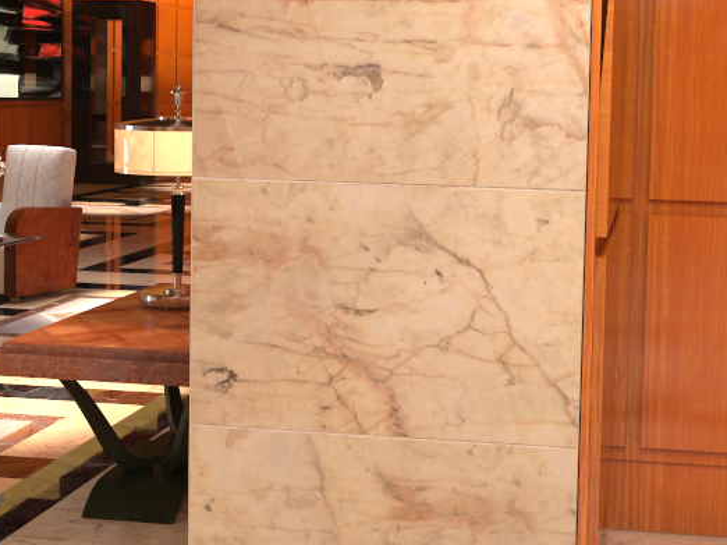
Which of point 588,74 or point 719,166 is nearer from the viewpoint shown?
point 588,74

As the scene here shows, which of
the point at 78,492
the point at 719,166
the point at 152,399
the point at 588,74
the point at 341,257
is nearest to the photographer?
the point at 588,74

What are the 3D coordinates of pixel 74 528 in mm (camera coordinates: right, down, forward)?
(-908, 806, 4130)

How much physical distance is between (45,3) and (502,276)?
14.8 metres

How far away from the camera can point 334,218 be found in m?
2.93

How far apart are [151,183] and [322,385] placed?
14.8 metres

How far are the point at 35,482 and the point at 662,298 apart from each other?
2.30m

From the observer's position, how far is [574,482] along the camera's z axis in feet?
9.46

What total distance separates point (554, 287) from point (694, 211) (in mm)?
1192

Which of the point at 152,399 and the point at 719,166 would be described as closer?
the point at 719,166

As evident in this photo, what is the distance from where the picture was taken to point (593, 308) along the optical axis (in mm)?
2861

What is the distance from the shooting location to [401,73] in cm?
284

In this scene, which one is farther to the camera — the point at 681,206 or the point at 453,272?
the point at 681,206

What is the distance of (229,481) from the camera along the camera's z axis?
121 inches

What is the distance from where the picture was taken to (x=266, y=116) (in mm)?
2931

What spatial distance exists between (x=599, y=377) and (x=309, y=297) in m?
0.71

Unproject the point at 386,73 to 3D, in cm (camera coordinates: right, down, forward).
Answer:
(5, -46, 285)

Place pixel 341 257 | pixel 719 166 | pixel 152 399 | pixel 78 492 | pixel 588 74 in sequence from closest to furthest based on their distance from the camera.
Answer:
pixel 588 74, pixel 341 257, pixel 719 166, pixel 78 492, pixel 152 399

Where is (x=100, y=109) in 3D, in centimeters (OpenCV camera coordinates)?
(-360, -226, 1736)

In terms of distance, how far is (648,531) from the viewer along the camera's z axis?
404cm

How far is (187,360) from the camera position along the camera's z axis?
387 centimetres

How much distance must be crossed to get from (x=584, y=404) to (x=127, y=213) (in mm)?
11065

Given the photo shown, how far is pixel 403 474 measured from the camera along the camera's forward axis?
117 inches
